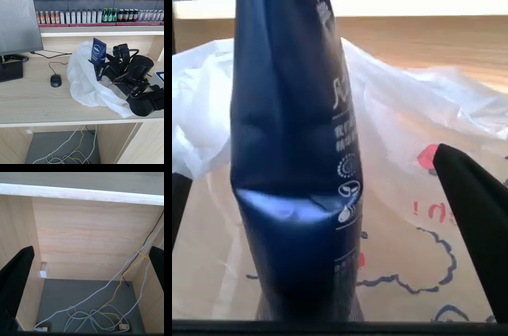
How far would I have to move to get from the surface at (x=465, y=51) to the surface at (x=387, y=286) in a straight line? 27 cm.
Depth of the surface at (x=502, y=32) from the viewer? 33 cm.
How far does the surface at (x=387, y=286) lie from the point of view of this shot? 20 cm.
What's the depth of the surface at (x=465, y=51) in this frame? 35 cm.
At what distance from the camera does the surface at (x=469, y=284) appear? 19 cm.
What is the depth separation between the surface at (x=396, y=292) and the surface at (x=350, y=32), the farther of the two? 18 cm.
